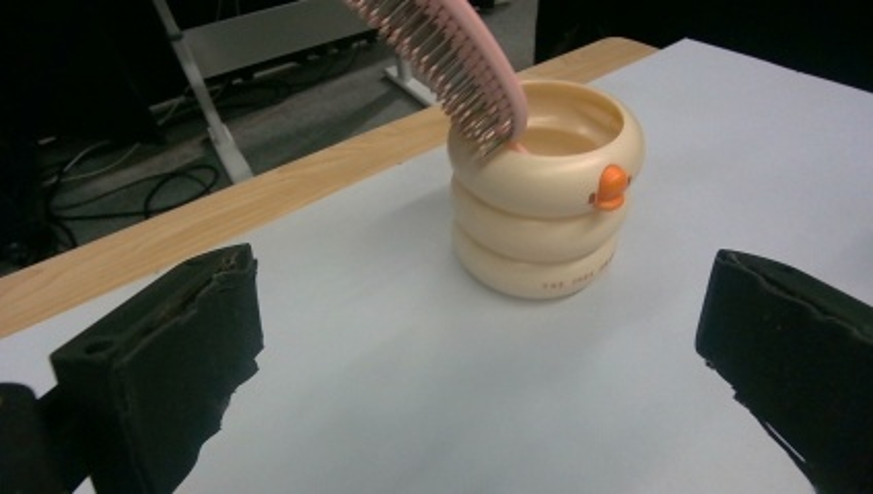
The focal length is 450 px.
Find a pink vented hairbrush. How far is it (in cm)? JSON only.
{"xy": [435, 31], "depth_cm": 16.2}
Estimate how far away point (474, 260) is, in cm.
26.8
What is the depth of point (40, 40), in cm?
123.1
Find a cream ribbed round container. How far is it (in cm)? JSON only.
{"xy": [540, 192], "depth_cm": 20.8}
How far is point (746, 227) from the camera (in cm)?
30.3
